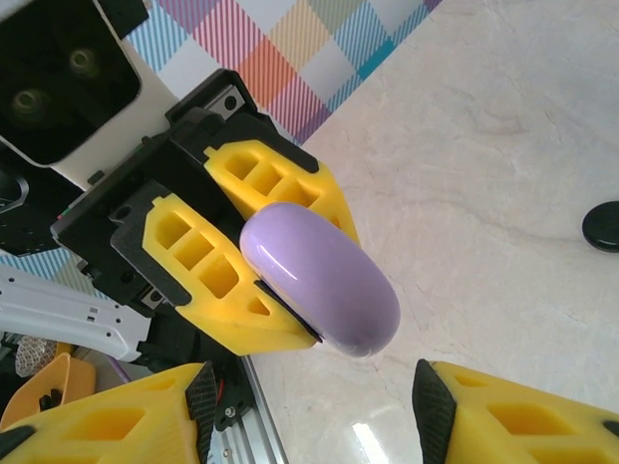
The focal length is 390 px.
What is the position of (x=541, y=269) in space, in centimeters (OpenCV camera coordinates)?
(22.8, 3.7, 38.3)

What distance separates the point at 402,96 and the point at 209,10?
32.7 cm

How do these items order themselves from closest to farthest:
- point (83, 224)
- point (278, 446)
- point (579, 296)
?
point (83, 224), point (579, 296), point (278, 446)

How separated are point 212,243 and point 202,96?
0.072 m

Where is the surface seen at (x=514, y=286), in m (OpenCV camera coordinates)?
(0.206, 0.055, 0.391)

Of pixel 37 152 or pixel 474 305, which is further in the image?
pixel 474 305

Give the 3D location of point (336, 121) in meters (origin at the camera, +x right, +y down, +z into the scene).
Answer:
(0.048, -0.196, 0.698)

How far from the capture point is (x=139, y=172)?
141 mm

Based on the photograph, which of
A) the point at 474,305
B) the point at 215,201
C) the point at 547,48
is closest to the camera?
the point at 215,201

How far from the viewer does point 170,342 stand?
0.494 metres

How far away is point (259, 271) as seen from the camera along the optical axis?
10.6 centimetres

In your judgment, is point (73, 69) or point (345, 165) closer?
point (73, 69)

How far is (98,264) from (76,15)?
0.086m

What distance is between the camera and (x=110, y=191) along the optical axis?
0.449 ft

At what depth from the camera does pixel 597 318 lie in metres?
0.338

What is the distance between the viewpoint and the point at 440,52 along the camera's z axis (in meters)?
0.620

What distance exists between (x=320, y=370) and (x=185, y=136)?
1.321 ft

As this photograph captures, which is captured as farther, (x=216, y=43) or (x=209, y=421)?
(x=216, y=43)

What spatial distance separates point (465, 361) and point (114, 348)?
15.32 inches

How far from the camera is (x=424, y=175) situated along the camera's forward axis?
52.5 centimetres

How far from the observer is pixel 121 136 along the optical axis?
0.470 ft

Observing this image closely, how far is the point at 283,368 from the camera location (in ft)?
1.695

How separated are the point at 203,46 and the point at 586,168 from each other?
556 mm
